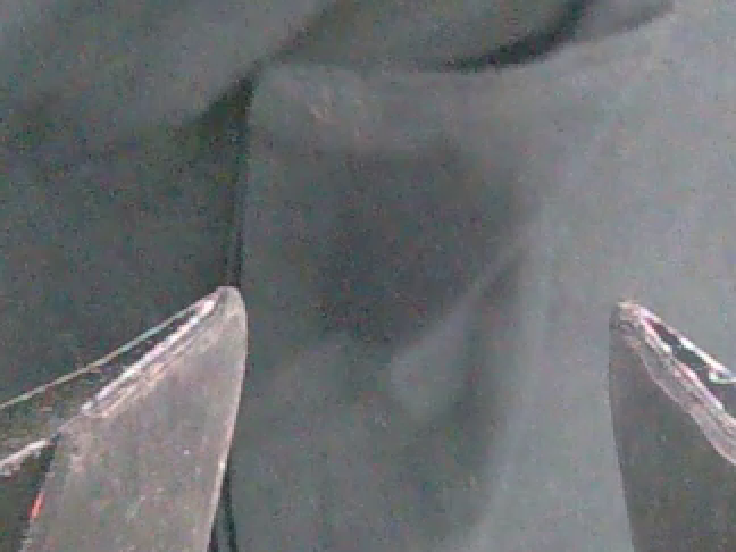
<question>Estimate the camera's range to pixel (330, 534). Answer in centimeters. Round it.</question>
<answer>21 cm.</answer>
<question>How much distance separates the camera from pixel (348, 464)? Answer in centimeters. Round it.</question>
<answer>21 cm.</answer>
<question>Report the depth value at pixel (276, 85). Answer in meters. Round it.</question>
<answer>0.18 m.</answer>
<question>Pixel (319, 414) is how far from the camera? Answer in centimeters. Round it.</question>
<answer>20 cm.</answer>
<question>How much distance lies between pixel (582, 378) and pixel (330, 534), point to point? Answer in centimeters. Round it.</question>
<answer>8 cm.</answer>
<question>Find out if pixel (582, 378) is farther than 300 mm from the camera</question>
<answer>No.</answer>
